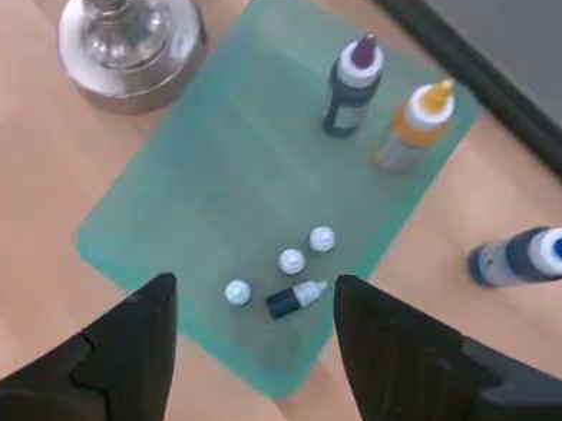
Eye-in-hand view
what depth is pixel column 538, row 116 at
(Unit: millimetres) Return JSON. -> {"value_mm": 399}
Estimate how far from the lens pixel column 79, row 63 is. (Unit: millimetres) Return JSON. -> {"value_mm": 380}
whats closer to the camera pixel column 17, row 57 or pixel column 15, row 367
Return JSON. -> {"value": "pixel column 15, row 367"}
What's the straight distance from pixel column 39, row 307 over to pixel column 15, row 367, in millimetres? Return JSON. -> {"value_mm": 53}
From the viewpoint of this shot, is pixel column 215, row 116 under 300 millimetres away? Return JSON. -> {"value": false}
